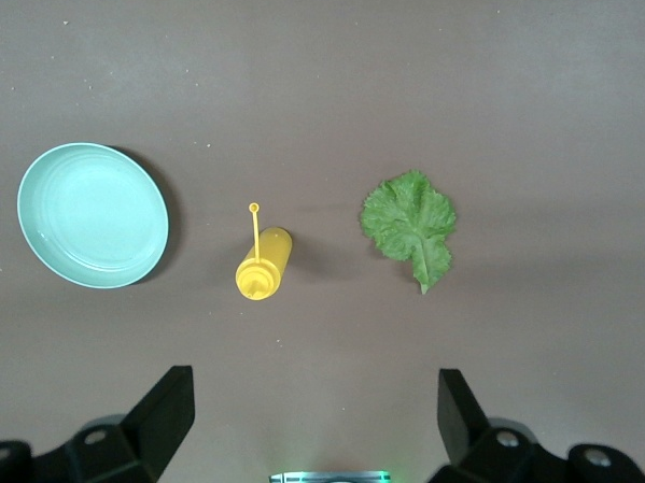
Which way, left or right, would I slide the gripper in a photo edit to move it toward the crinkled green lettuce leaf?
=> Right.
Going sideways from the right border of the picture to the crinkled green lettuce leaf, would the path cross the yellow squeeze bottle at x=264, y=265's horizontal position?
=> No.
